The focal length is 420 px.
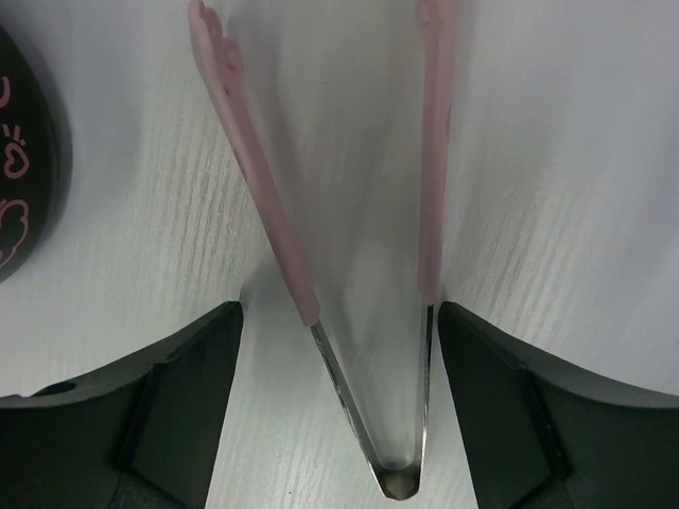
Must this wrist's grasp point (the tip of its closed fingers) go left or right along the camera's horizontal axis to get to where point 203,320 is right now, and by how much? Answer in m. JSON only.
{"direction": "left", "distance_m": 0.040}

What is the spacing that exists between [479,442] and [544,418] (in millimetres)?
41

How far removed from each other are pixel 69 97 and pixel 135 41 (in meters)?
0.03

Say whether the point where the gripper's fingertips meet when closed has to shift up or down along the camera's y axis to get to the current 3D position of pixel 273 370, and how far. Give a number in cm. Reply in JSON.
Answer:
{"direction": "down", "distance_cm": 2.4}

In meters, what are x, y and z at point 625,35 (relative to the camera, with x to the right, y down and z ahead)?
(0.084, -0.067, 0.123)

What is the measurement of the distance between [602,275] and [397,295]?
0.07m

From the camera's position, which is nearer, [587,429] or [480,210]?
[587,429]

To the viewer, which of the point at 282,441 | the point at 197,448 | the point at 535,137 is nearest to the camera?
the point at 197,448

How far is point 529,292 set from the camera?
147 millimetres

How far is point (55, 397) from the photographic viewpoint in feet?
0.22

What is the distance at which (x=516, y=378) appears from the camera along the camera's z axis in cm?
8.5

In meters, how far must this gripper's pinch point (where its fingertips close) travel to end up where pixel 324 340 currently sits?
0.01

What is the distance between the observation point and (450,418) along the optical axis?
0.16 metres

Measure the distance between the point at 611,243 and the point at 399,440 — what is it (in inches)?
4.27

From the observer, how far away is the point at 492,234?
0.14 metres

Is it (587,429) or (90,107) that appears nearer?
(587,429)

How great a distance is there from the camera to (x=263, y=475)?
177mm

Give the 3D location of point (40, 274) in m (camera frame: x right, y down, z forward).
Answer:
(-0.114, 0.006, 0.154)

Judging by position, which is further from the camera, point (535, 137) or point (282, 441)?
point (282, 441)

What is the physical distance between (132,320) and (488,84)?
0.15m

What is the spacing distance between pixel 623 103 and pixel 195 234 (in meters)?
0.15

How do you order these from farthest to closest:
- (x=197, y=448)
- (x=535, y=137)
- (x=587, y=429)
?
(x=535, y=137) → (x=197, y=448) → (x=587, y=429)

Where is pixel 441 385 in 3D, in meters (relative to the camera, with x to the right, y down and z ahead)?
(0.038, 0.049, 0.160)

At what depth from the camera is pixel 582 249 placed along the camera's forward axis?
142 millimetres

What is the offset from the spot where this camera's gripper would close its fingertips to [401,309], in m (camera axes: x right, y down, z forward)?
(0.023, -0.001, 0.002)

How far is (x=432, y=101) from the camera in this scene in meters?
0.13

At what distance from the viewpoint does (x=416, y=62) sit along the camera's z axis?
12.7 cm
